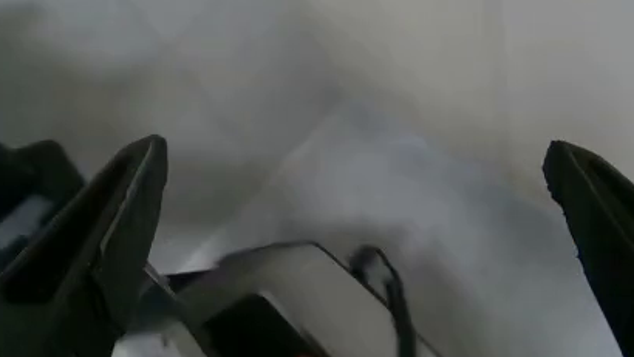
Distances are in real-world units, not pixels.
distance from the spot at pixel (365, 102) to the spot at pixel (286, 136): 0.174 m.
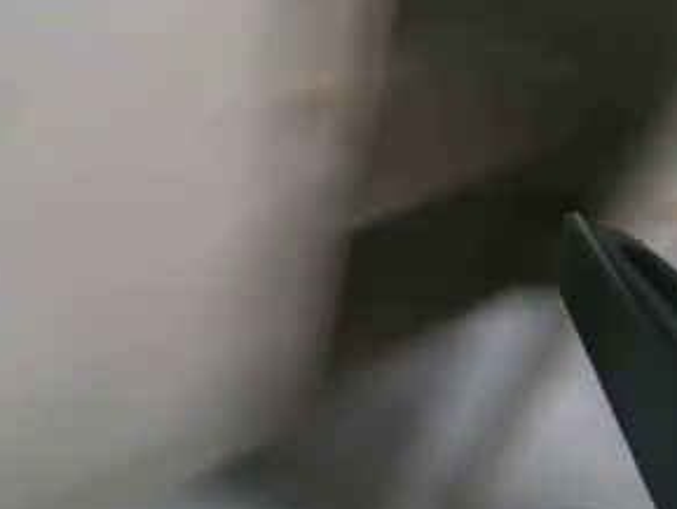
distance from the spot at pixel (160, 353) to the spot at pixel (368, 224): 0.187 m.
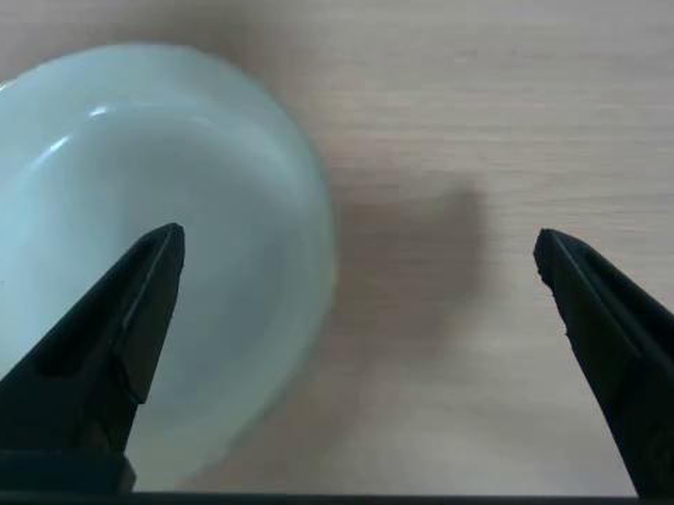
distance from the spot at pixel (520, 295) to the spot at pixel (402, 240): 0.043 m.
